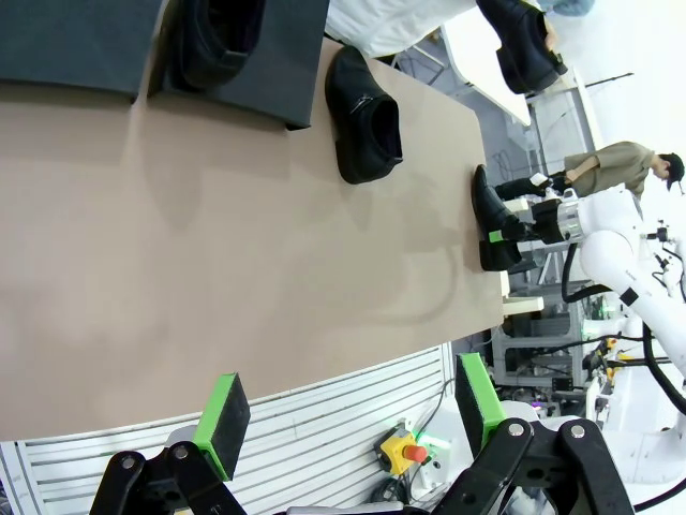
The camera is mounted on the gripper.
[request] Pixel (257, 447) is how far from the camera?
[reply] Depth: 24.5 inches.
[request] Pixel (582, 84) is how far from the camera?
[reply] Depth: 129.6 inches.
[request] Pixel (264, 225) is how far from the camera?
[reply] Depth: 20.6 inches.
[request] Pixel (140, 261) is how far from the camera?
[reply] Depth: 15.9 inches.
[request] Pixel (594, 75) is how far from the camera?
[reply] Depth: 130.6 inches.
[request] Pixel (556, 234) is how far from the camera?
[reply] Depth: 28.9 inches.
